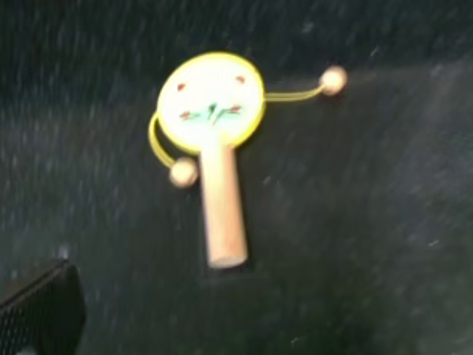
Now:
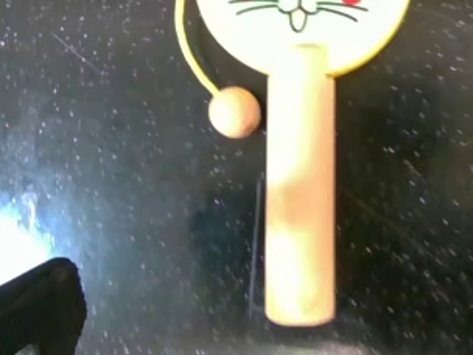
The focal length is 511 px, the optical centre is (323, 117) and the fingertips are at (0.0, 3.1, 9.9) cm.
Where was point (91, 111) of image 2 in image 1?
[101, 193]
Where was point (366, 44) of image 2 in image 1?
[245, 127]
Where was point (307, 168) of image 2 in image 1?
[223, 184]
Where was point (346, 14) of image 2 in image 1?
[234, 116]
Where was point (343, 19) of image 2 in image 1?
[233, 118]
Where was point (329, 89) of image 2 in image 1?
[231, 153]
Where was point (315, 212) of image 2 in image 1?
[229, 203]
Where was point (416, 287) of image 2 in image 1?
[292, 247]
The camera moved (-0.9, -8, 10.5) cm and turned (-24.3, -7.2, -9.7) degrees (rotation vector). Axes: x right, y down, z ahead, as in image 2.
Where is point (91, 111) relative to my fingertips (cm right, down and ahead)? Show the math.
Same point in image 1: (101, 193)
Lens distortion: small
Without the rotation = (101, 193) rotated by (24.3, 7.2, 9.7) degrees = (176, -60)
Shift in y = -60 - 111 = -171 px
Pixels from centre = -60 - 117 = -177 px
Depth = (focal length * move down - pixels from centre * move ahead) / shift = (511 * (-8) - (-177) * 10.5) / (-171) = (-4088 - (-1858.5)) / (-171) = -2229.5 / (-171) = 13.0 cm
Right of the camera = (x - centre x) * depth / focal length = (91 - 323) * 13.0 / 511 = -5.9 cm
Down from the camera = (y - centre y) * depth / focal length = (111 - 117) * 13.0 / 511 = -0.2 cm
From the fingertips = (right, down, depth) - fingertips = (-5.9, -0.2, 13.0) - (0.0, 3.1, 9.9) = (-5.9, -3.3, 3.1) cm
Would the fingertips close on that exact spot? no
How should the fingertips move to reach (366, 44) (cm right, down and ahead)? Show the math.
Same point in image 1: (245, 127)
Lens distortion: small
Without the rotation = (245, 127) rotated by (24.3, 7.2, 9.7) degrees = (325, -109)
Shift in y = -109 - 44 = -153 px
Pixels from centre = -109 - 117 = -226 px
Depth = (focal length * move down - pixels from centre * move ahead) / shift = (511 * (-8) - (-226) * 10.5) / (-153) = (-4088 - (-2373)) / (-153) = -1715 / (-153) = 11.2 cm
Right of the camera = (x - centre x) * depth / focal length = (366 - 323) * 11.2 / 511 = 0.9 cm
Down from the camera = (y - centre y) * depth / focal length = (44 - 117) * 11.2 / 511 = -1.6 cm
From the fingertips = (right, down, depth) - fingertips = (0.9, -1.6, 11.2) - (0.0, 3.1, 9.9) = (0.9, -4.7, 1.3) cm
Would the fingertips close on that exact spot? no
